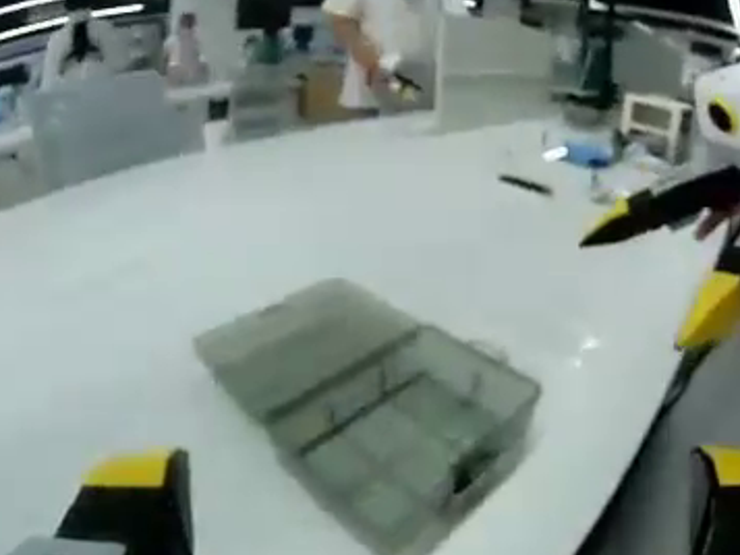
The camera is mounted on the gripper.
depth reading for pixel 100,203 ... 80 cm
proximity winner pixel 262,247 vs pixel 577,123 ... Pixel 262,247
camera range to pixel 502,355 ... 40 cm
